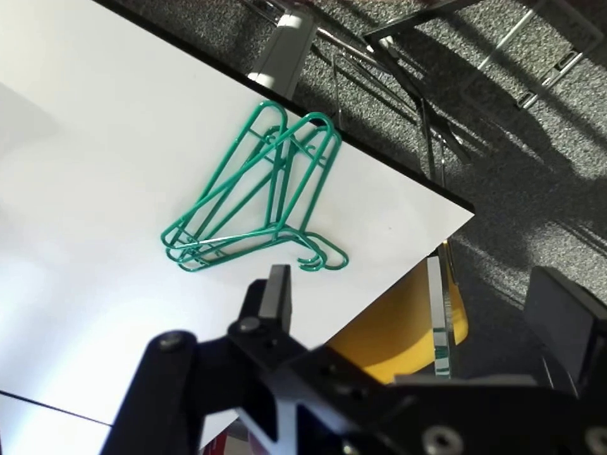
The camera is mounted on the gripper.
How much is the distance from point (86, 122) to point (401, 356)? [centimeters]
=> 81.2
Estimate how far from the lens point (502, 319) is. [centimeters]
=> 202.6
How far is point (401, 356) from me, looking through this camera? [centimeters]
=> 102.3
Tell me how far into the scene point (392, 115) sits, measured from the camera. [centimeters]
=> 141.0
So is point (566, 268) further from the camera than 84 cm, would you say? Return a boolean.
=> true
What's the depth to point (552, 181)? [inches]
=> 57.9
